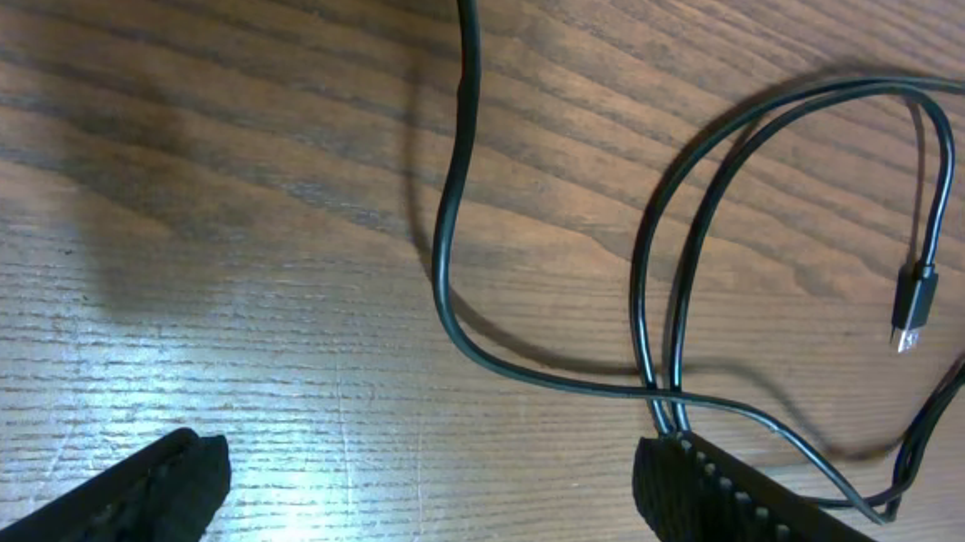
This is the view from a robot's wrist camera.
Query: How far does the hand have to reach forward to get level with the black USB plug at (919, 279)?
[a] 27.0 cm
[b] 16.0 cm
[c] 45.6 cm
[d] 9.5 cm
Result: b
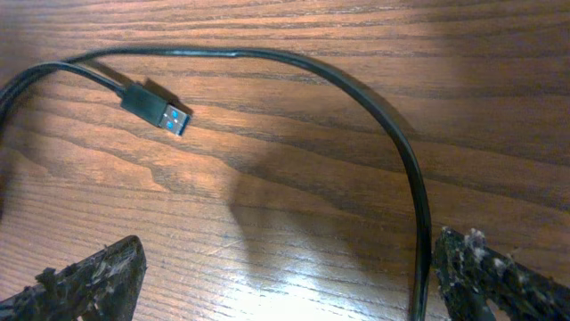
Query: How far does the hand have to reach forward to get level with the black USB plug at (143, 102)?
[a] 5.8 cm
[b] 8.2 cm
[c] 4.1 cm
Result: b
